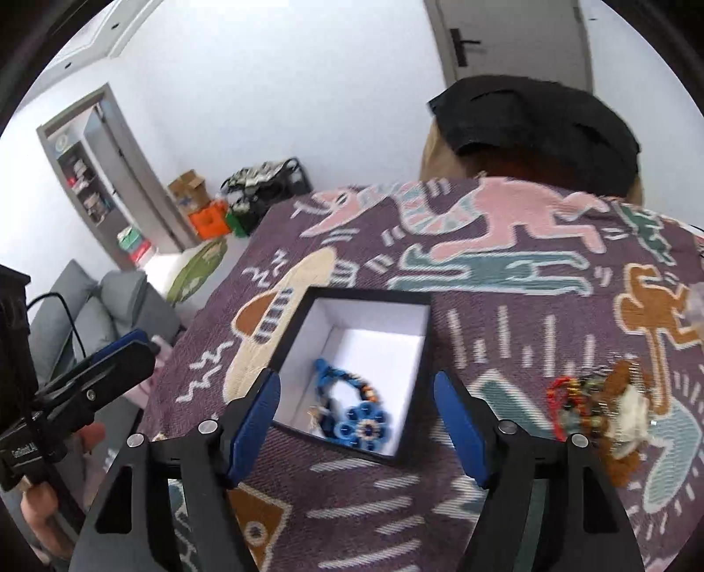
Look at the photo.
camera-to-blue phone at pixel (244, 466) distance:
can't see any blue phone
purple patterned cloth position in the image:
(506, 273)
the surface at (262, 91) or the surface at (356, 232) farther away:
the surface at (262, 91)
